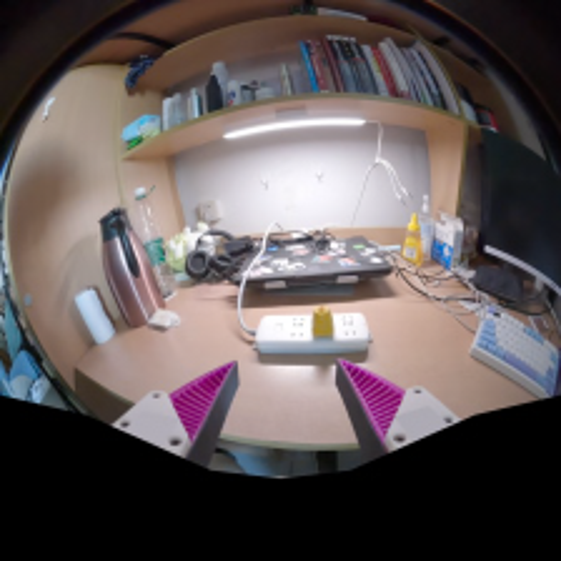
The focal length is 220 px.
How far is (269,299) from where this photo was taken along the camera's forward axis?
1.648ft

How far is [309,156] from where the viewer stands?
0.75 meters

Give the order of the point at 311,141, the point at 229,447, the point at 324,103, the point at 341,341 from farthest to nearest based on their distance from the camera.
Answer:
the point at 229,447, the point at 311,141, the point at 324,103, the point at 341,341

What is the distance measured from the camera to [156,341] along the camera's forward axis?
392 millimetres

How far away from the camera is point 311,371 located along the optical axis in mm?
298

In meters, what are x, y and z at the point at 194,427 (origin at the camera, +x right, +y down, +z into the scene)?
(-0.039, 0.066, 0.076)

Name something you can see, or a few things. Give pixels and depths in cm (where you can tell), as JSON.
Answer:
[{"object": "dark monitor", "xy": [519, 211]}, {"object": "white cable", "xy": [241, 301]}, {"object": "bookshelf", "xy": [326, 76]}, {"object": "white cup", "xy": [96, 316], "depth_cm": 37.3}, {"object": "white power strip", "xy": [311, 334], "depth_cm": 33.3}, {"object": "dark thermos", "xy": [128, 266], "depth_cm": 37.5}]

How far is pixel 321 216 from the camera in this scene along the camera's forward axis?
33.52 inches

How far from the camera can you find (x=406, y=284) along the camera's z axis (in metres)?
0.48

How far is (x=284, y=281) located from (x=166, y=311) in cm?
28.4

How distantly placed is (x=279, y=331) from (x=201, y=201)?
0.77 metres

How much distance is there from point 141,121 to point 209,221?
53.5cm

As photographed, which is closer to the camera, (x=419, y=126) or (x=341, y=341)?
(x=341, y=341)

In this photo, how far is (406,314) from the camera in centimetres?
37.8

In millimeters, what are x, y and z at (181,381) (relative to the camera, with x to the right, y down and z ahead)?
(-158, 162, 295)

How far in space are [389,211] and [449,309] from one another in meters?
0.56

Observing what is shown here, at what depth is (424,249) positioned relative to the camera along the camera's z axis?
578 mm

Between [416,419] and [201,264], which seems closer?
[416,419]
